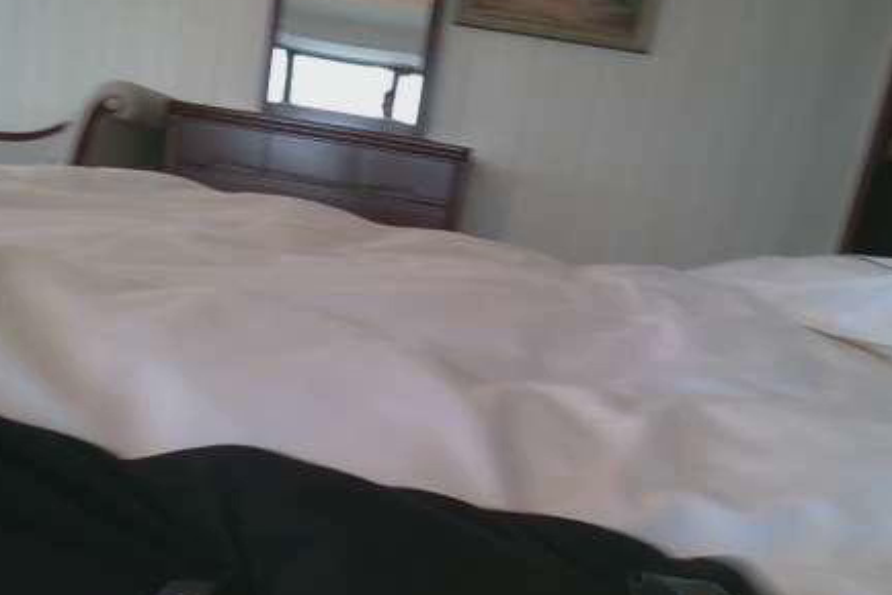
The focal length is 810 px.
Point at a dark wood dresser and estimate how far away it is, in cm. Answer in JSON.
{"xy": [396, 179], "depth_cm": 300.6}
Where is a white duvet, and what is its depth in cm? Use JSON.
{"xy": [843, 423], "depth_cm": 35.5}
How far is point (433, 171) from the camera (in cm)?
298.7
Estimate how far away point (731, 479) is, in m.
0.287
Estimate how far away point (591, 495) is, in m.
0.251
